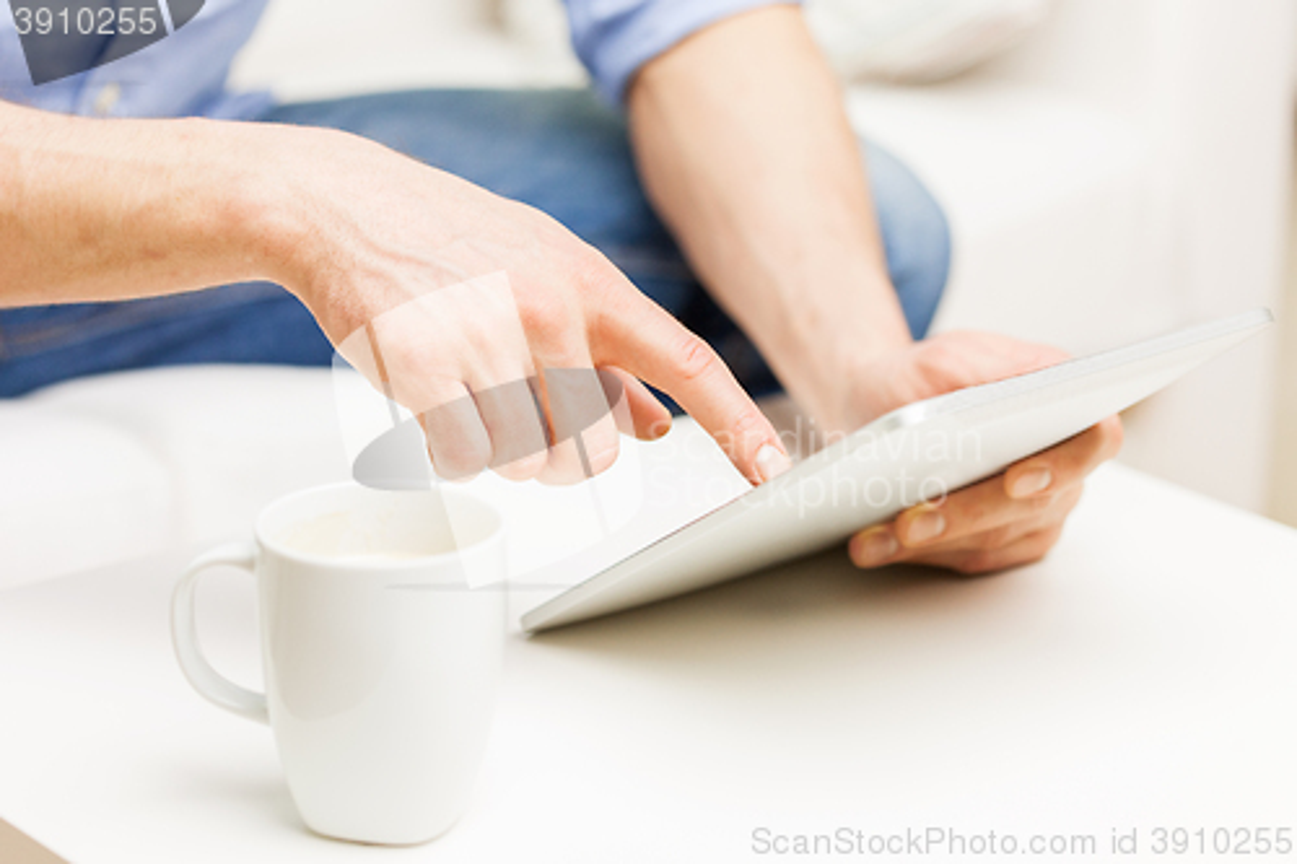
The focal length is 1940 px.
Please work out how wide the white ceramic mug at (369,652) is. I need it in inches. 3.4 inches.
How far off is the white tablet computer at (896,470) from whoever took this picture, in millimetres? 591 millimetres.
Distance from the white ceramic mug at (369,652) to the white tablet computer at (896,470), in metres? 0.174 metres.
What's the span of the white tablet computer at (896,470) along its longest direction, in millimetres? 248 millimetres.
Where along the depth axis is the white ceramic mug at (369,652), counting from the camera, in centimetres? 51.6 centimetres.
